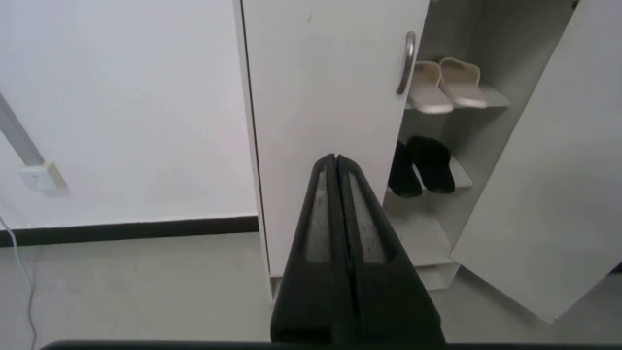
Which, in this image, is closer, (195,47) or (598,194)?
(598,194)

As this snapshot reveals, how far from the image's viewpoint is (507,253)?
0.743 meters

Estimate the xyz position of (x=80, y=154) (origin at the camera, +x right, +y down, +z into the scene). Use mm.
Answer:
(-623, -69, 854)

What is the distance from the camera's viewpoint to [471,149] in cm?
78.7

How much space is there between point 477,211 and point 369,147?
36.7cm

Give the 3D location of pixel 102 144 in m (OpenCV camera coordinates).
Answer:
(-0.554, -0.094, 0.843)

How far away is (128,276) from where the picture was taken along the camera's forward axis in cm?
96.1

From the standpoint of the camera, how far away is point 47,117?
2.559ft

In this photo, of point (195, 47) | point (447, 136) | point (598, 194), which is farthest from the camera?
point (447, 136)

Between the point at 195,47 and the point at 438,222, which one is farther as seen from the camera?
the point at 438,222

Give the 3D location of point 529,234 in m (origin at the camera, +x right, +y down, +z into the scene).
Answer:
(0.482, 0.121, 0.689)

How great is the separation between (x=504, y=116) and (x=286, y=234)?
53.8 cm

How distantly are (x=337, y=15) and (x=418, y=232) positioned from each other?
0.693 m

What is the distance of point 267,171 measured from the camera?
597 millimetres

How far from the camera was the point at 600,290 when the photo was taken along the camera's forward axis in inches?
40.25

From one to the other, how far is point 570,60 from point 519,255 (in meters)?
0.424

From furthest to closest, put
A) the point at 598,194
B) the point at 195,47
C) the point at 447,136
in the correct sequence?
the point at 447,136 > the point at 195,47 > the point at 598,194

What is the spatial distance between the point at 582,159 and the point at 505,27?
30.3 centimetres

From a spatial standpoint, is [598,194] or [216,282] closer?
[598,194]

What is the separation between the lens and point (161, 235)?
106.3 cm

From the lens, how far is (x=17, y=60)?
69.6 centimetres

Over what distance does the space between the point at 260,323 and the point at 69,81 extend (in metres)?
0.783

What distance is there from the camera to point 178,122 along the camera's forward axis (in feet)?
2.722
